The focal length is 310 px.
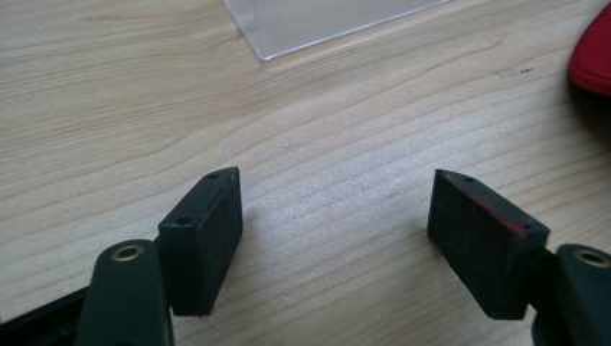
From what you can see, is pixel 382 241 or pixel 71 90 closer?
pixel 382 241

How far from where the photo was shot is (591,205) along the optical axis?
0.111 meters

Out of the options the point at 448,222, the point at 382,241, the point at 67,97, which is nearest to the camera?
the point at 448,222

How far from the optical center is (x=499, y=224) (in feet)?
0.210

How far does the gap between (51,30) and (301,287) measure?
7.02 inches

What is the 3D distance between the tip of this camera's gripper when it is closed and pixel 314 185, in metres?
0.007

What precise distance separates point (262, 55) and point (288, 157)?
0.057 m

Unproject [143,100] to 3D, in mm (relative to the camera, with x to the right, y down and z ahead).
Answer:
(-71, -33, 135)

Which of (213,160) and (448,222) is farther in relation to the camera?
(213,160)

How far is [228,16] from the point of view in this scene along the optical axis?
6.44 inches

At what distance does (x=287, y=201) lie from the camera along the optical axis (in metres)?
0.112

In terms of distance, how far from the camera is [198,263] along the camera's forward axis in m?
0.063

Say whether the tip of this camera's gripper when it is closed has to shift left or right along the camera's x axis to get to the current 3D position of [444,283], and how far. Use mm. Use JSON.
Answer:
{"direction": "right", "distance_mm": 35}

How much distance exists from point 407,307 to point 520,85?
11.5cm

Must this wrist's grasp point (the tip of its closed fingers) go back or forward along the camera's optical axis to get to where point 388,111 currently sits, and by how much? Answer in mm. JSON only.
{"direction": "forward", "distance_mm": 20}

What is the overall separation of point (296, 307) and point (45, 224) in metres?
0.092

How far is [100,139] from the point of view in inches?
4.92

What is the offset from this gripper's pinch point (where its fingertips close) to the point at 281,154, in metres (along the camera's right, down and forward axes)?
(-0.019, -0.013, 0.010)

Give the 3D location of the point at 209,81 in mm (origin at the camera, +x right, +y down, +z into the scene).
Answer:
(-44, -42, 141)

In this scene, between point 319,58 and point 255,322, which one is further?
point 319,58

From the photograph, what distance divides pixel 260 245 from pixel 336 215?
1.11 inches

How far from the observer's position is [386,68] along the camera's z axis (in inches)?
5.71

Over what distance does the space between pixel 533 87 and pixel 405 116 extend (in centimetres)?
6.4

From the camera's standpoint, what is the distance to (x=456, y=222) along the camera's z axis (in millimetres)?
79

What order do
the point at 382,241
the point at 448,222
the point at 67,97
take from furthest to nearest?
the point at 67,97 → the point at 382,241 → the point at 448,222

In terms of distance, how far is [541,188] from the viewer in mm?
115

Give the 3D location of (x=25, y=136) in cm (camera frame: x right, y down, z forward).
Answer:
(-11.5, -1.6, 12.6)
